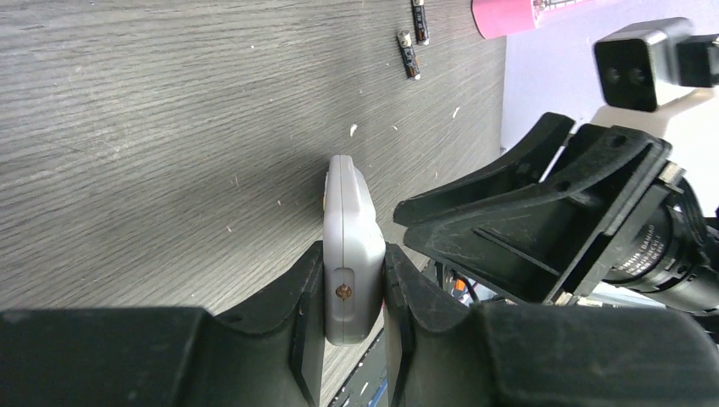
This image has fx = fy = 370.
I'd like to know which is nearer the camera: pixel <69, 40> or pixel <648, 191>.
pixel <69, 40>
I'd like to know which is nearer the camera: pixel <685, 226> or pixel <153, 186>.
pixel <153, 186>
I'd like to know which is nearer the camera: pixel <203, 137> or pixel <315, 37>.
pixel <203, 137>
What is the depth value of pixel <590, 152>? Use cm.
18.1
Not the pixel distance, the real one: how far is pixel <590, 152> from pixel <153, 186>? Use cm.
19.9
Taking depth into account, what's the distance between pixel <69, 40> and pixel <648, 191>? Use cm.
24.1
